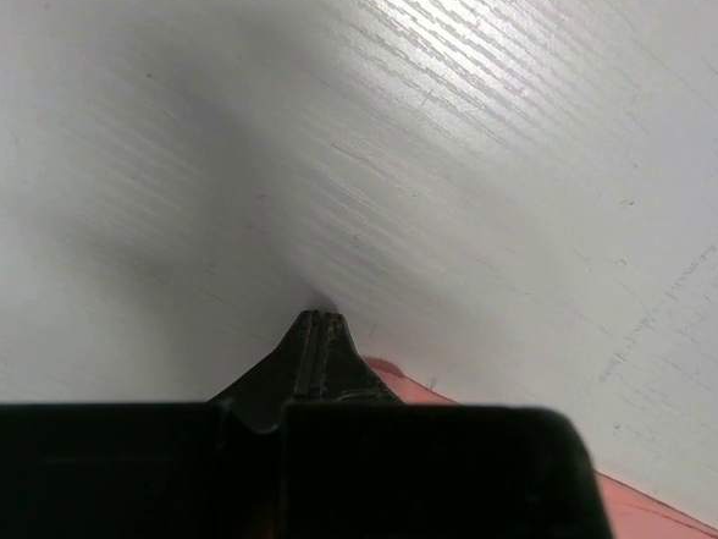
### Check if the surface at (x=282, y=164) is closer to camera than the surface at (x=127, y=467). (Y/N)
N

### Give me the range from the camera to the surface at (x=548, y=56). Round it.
I'd say 12 centimetres.

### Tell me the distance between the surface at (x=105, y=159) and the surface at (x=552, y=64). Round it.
I'd say 12 centimetres.

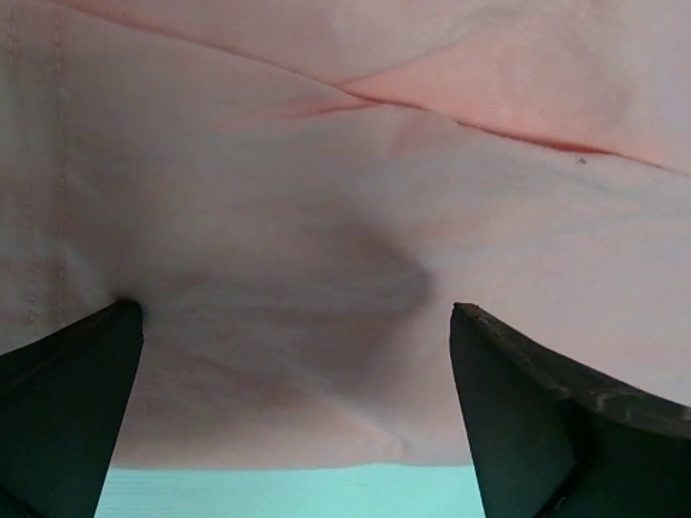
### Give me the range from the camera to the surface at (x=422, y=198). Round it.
I'd say 15 centimetres.

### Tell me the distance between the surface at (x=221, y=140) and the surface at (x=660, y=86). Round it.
I'd say 12 centimetres.

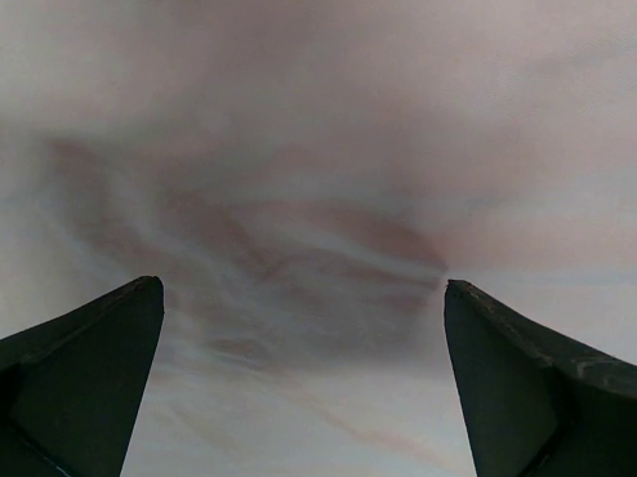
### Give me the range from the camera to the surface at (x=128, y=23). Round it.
I'd say 12 centimetres.

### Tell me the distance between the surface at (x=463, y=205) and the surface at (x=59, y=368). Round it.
I'd say 11 centimetres.

